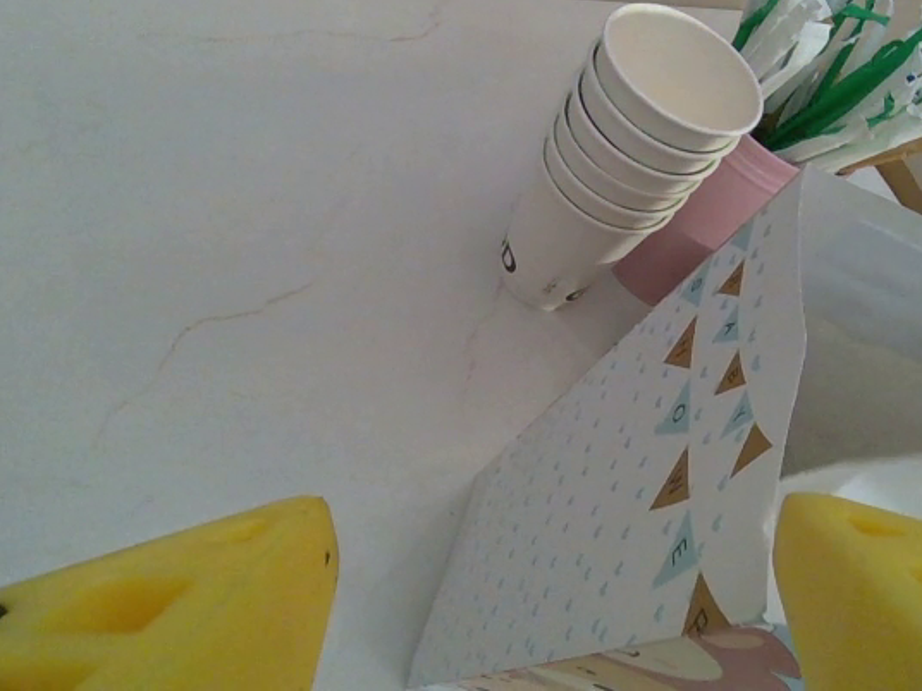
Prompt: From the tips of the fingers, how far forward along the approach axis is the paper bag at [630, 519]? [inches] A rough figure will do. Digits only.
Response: 2

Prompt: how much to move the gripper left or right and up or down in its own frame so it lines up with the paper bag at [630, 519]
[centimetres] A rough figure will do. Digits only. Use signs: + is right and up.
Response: [2, -5]

